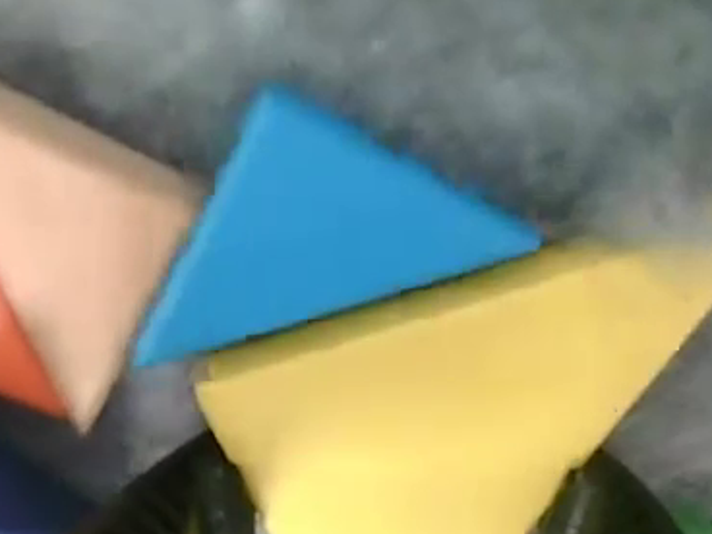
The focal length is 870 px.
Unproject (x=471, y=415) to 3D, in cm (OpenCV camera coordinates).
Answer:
(1.4, 1.8, 10.6)

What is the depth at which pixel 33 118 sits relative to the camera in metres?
0.092

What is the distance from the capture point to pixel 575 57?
0.304 ft

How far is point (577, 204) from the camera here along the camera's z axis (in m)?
0.100

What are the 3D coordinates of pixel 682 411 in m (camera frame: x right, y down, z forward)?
(0.043, 0.019, 0.113)

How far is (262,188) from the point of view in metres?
0.091

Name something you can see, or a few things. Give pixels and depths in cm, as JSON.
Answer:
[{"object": "yellow wooden triangle", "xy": [436, 416], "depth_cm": 10.6}]

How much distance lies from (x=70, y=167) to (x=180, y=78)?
1.5 cm

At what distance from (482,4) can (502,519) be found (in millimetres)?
65

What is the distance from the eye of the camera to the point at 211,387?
0.103 meters

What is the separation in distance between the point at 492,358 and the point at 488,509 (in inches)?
0.91

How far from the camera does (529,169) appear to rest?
0.323 ft

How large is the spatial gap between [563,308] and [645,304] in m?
0.010

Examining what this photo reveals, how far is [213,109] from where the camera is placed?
0.316 ft

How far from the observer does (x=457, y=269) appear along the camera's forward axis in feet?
0.325
